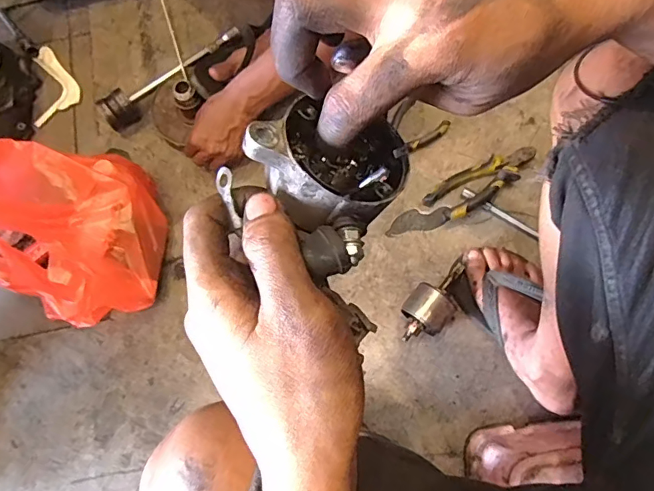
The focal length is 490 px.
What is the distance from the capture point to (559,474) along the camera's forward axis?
515 millimetres

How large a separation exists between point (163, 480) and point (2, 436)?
58.3cm

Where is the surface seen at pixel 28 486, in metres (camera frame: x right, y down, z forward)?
(-0.417, 0.337, 0.680)

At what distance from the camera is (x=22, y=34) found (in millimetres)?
903

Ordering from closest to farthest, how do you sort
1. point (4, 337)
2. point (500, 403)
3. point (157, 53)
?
point (500, 403)
point (4, 337)
point (157, 53)

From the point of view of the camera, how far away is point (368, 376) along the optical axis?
0.691 m

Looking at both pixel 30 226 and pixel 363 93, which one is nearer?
pixel 363 93

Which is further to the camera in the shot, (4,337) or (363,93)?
(4,337)

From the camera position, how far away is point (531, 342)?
579mm

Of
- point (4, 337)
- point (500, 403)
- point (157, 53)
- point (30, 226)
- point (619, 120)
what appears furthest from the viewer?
point (157, 53)

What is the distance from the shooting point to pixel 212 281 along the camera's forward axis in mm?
197

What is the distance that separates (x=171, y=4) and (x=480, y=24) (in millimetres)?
874

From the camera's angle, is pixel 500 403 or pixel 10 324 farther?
pixel 10 324

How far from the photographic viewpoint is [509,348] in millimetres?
629

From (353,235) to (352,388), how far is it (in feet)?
0.204

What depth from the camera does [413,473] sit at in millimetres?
334

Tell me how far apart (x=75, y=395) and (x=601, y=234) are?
0.710m

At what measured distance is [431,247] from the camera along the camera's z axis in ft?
2.412

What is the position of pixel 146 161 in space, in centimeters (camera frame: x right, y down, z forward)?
(-29.9, -13.9, 80.5)

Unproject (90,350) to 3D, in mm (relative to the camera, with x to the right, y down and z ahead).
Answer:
(-355, 157, 729)

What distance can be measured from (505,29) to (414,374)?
22.89 inches

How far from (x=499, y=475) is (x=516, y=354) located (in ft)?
0.481

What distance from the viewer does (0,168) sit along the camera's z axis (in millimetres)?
629
